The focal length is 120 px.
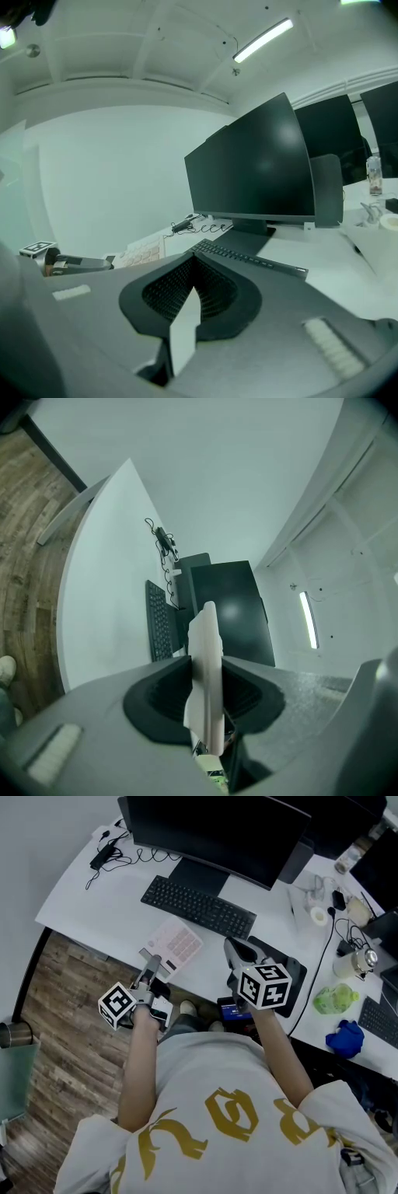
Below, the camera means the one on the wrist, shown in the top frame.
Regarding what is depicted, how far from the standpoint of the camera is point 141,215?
1.30 metres

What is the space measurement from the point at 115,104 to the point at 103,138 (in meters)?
0.61

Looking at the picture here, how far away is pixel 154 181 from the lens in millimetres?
1405

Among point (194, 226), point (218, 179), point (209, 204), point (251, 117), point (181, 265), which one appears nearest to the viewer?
point (181, 265)

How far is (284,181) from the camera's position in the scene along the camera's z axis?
9.42 inches

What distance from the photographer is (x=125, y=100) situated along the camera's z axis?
49.51 inches

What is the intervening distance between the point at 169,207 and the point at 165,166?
1.758ft

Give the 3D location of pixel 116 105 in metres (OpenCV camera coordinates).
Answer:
(-1.179, -1.332, 1.190)

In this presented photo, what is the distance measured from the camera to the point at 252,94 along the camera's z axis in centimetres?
193.5

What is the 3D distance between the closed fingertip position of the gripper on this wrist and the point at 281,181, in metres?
0.26

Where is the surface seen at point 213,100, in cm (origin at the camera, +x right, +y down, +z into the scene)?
(32.8, -225.6, 218.8)

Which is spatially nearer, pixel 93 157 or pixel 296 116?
pixel 296 116

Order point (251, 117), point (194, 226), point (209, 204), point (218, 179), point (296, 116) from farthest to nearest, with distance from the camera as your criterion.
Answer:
point (194, 226), point (209, 204), point (218, 179), point (251, 117), point (296, 116)

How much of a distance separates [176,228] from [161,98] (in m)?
2.11

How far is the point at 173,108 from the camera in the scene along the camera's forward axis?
1634 mm

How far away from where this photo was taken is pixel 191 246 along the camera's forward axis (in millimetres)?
517

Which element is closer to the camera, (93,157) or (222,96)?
(93,157)

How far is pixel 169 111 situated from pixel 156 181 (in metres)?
1.20

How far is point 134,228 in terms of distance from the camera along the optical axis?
125.1 cm

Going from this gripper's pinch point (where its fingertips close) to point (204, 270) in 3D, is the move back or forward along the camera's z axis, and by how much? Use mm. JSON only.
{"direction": "back", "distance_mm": 18}

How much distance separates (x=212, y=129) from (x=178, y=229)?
6.487 ft

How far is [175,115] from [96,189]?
1.58 m

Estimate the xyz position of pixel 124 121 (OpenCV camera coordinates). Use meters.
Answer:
(-1.009, -1.039, 1.247)

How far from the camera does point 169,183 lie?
58.85 inches

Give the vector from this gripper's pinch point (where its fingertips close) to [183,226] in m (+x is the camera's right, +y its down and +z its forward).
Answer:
(-0.097, 0.130, 0.648)

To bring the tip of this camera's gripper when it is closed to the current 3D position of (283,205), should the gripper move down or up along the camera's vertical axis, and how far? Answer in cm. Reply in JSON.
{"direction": "up", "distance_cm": 3.6}

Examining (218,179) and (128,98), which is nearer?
(218,179)
